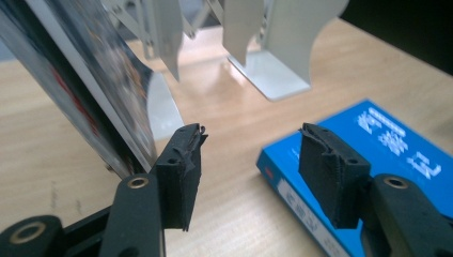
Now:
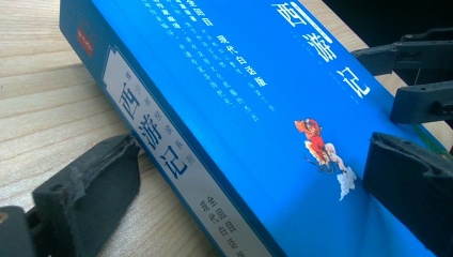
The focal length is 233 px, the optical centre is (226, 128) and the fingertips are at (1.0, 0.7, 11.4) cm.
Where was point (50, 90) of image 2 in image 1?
[253, 189]
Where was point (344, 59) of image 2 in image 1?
[416, 145]
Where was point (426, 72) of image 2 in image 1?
out of view
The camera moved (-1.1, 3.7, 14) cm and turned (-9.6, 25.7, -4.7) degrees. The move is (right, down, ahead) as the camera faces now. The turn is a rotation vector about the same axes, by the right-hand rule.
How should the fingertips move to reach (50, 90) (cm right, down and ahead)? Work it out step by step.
Match in image 1: (253, 189)
Lens distortion: small
Without the rotation = (253, 189) rotated by (9.6, -25.7, 4.7) degrees = (142, 148)
Parallax in x = 142 - 50 = 92 px
Pixels from centre = 142 - 226 = -84 px
Depth = (focal length * move right - pixels from centre * move ahead) / parallax = (233 * (-1.1) - (-84) * 14) / 92 = (-256.3 - (-1176)) / 92 = 919.7 / 92 = 10.0 cm
Right of the camera = (x - centre x) * depth / focal length = (50 - 226) * 10.0 / 233 = -7.6 cm
Down from the camera = (y - centre y) * depth / focal length = (90 - 128) * 10.0 / 233 = -1.6 cm
From the fingertips = (right, down, depth) - fingertips = (-7.6, -1.6, 10.0) - (1.0, 0.7, 11.4) = (-8.6, -2.3, -1.4) cm
Between the fingers? no
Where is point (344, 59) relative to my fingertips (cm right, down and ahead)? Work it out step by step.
Match in image 1: (416, 145)
Lens distortion: small
Without the rotation = (416, 145) rotated by (9.6, -25.7, 4.7) degrees = (282, 114)
Parallax in x = 282 - 344 = -62 px
Pixels from centre = 282 - 226 = 56 px
Depth = (focal length * move right - pixels from centre * move ahead) / parallax = (233 * (-1.1) - 56 * 14) / (-62) = (-256.3 - 784) / (-62) = -1040.3 / (-62) = 16.8 cm
Right of the camera = (x - centre x) * depth / focal length = (344 - 226) * 16.8 / 233 = 8.5 cm
Down from the camera = (y - centre y) * depth / focal length = (59 - 128) * 16.8 / 233 = -5.0 cm
From the fingertips = (right, down, depth) - fingertips = (8.5, -5.0, 16.8) - (1.0, 0.7, 11.4) = (7.5, -5.7, 5.4) cm
Between the fingers? no
